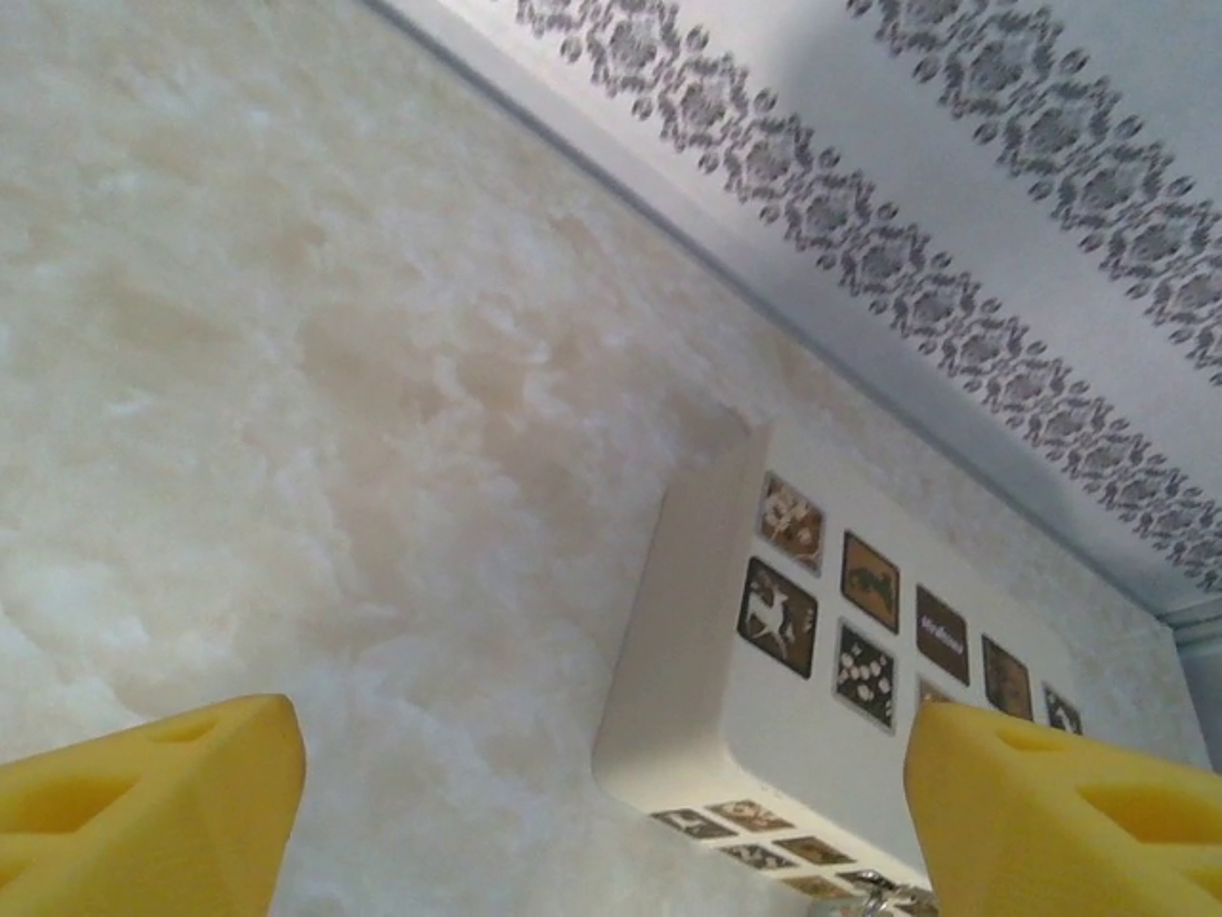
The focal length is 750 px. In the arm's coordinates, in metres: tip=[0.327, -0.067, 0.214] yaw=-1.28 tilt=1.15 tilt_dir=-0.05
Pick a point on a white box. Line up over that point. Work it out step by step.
White box: pixel (774, 669)
Going straight down, the gripper lands at: (214, 865)
Error right in the image ≈ 0.162 m
Error up in the image ≈ 0.070 m
Image right, in the arm's axes = (cos(yaw), sin(yaw)) = (cos(-1.28), sin(-1.28)) = (0.287, -0.958)
Image up, in the arm's axes = (-sin(yaw), cos(yaw)) = (0.958, 0.287)
Move = error right × image right + error up × image up = 0.162 × (0.287, -0.958) + 0.070 × (0.958, 0.287) = (0.114, -0.135) m
New position = tip + move = (0.327, -0.067) + (0.114, -0.135) = (0.441, -0.202) m
Length of the move = √(0.114² + (-0.135)²) = 0.177 m
Lined up before the move (within 0.02 m)? 0.177 ≥ 0.02, so no
